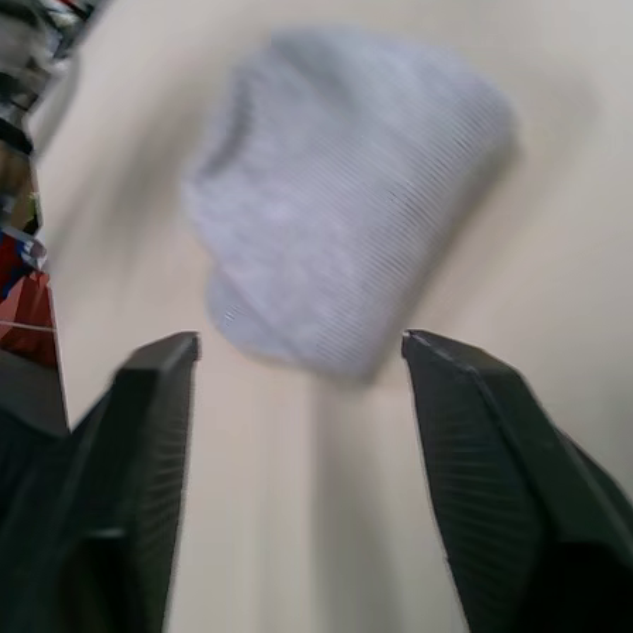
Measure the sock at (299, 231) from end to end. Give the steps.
Physical size ≈ 10.8 cm
Endpoints: (232, 342), (415, 44)
Apparent size = √((415 − 232)² + (342 − 44)²) = 350 px
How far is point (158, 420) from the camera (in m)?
0.07
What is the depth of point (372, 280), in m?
0.15
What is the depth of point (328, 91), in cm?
17.0
